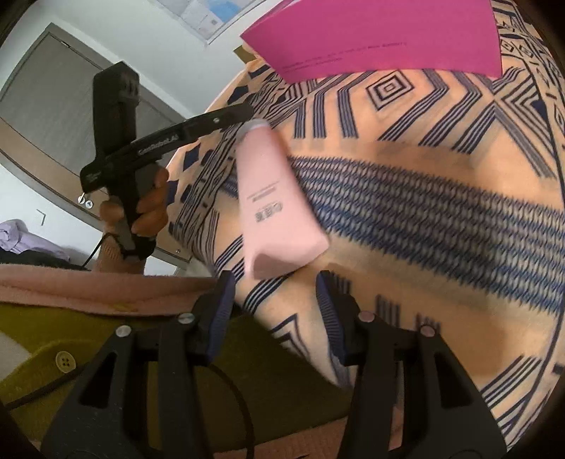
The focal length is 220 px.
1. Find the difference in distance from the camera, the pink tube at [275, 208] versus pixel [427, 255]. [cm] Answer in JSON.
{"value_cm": 6.1}
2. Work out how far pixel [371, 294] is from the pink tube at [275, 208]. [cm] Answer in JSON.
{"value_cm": 8.5}
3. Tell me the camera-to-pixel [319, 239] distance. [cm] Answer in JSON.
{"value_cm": 13.3}
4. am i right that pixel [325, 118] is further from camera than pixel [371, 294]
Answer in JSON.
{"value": true}
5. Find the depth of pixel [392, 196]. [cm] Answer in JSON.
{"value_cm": 11.6}
